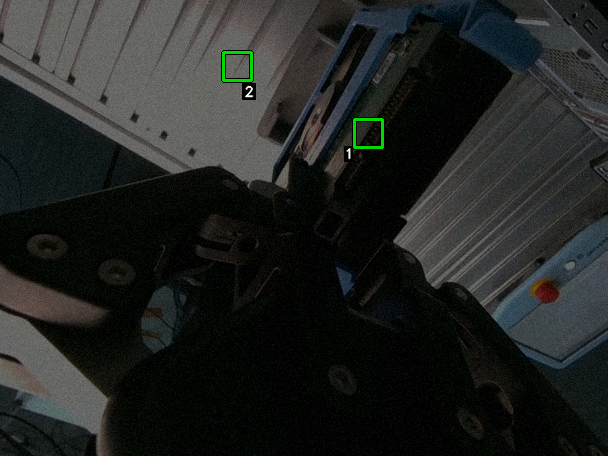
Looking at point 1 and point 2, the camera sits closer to point 1.
